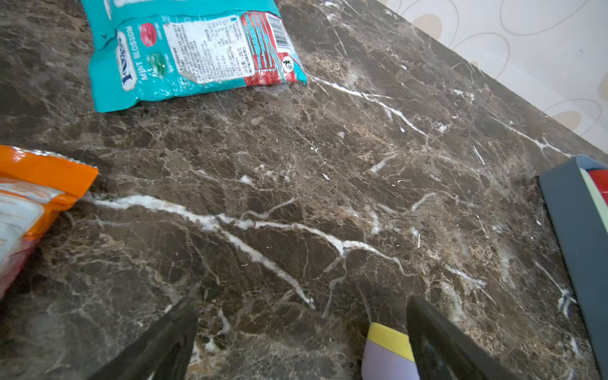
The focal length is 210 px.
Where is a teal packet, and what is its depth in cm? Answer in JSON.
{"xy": [167, 54], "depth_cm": 15.8}
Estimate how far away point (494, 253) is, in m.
0.222
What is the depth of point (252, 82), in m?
0.186
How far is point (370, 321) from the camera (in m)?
0.158
